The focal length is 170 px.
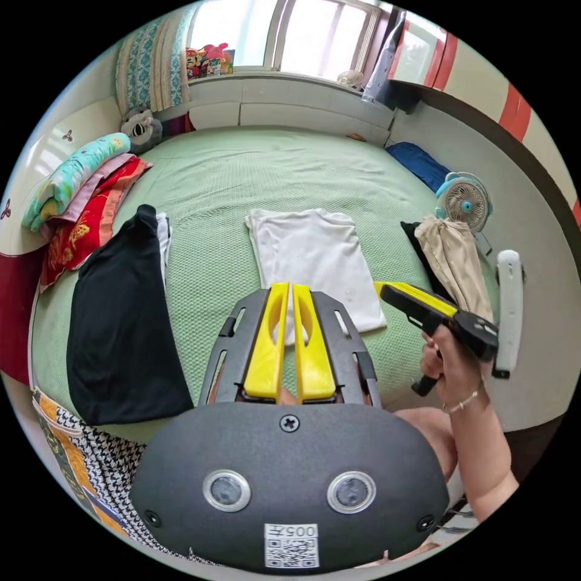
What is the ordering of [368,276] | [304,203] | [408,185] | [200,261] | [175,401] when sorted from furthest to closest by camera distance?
[408,185], [304,203], [368,276], [200,261], [175,401]

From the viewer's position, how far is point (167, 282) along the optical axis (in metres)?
0.292

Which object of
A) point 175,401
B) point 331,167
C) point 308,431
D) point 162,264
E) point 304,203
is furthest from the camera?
point 331,167

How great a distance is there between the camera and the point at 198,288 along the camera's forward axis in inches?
11.75

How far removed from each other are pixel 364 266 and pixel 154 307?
1.431 feet

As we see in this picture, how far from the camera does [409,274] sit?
38.6 centimetres

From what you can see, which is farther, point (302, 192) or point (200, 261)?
point (302, 192)

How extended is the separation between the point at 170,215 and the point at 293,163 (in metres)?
0.519

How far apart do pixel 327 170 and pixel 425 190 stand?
2.334ft

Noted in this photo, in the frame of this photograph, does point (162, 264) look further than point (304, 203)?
No

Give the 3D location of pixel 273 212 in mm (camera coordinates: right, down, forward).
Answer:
(-47, -198, 382)

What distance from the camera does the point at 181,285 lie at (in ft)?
0.965

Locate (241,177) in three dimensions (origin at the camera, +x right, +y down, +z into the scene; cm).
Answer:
(-17.2, -39.5, 47.9)

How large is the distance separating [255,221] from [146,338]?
12.66 inches

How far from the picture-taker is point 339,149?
0.783 meters

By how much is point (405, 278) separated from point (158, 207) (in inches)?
29.16

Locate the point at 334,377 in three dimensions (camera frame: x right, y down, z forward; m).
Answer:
(0.018, 0.036, 0.067)

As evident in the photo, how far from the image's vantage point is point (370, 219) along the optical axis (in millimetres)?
468

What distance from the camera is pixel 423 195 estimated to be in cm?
68.7

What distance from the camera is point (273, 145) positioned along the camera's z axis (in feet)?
2.251

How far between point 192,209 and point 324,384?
509 millimetres

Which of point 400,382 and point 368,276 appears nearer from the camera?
point 400,382

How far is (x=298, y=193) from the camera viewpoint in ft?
1.535
